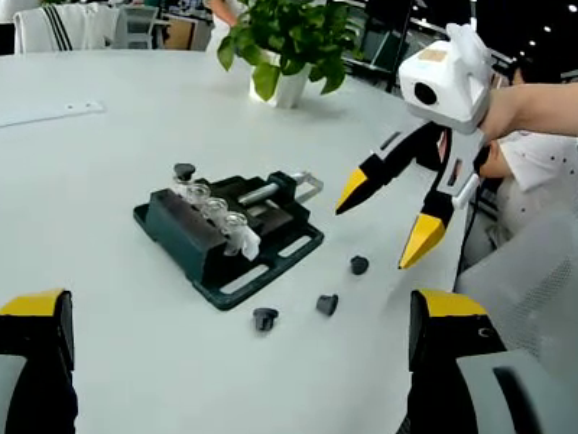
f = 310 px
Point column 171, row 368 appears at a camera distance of 17 centimeters.
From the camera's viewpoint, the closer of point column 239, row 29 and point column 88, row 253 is point column 88, row 253.
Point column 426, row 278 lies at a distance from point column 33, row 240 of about 41 centimeters.
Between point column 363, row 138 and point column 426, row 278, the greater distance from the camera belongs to point column 363, row 138.
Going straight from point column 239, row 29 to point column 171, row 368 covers 70 centimeters.
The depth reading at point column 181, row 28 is 373 centimeters.
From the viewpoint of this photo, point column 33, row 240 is 20 centimeters away.
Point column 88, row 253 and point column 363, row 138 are 66 centimeters apart.
